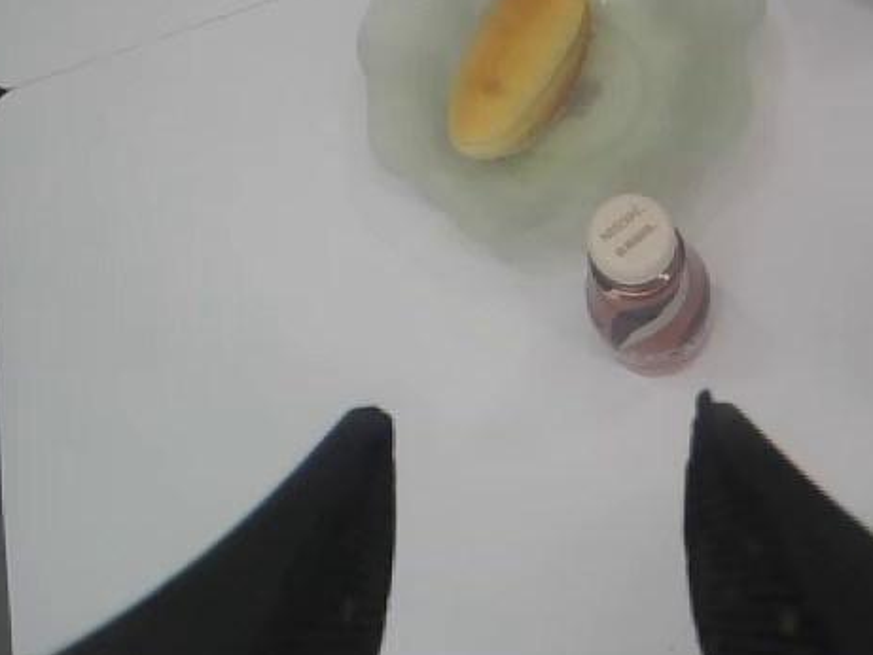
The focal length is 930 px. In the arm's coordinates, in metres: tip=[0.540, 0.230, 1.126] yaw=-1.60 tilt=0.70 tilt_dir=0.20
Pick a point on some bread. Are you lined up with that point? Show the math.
Bread: at (523, 59)
Where the gripper would land if lowered vertically: (666, 516)
Gap right in the image ≈ -0.062 m
Gap up in the image ≈ 0.224 m
Image right, in the arm's axes = (cos(yaw), sin(yaw)) = (cos(-1.60), sin(-1.60)) = (-0.029, -1.000)
Image up, in the arm's axes = (-sin(yaw), cos(yaw)) = (1.000, -0.029)
Move = gap right · image right + gap up · image up = -0.062 · (-0.029, -1.000) + 0.224 · (1.000, -0.029) = (0.226, 0.056) m
Goal = tip + move = (0.540, 0.230) + (0.226, 0.056) = (0.766, 0.286) m
Length of the move = √(0.226² + 0.056²) = 0.233 m
Lined up (within 0.02 m)? 0.233 ≥ 0.02, so no
